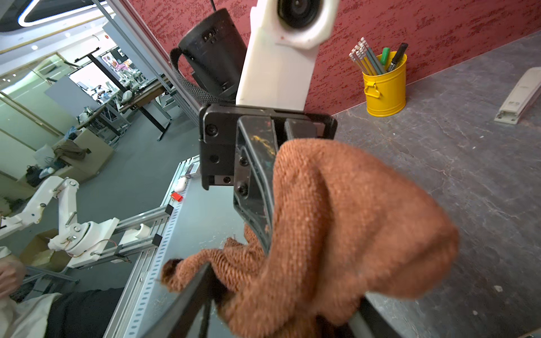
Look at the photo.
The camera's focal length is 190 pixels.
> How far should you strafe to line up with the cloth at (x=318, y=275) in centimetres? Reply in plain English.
Best guess: 1.6 centimetres right.
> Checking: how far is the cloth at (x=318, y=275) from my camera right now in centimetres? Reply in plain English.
Estimated at 5.9 centimetres.
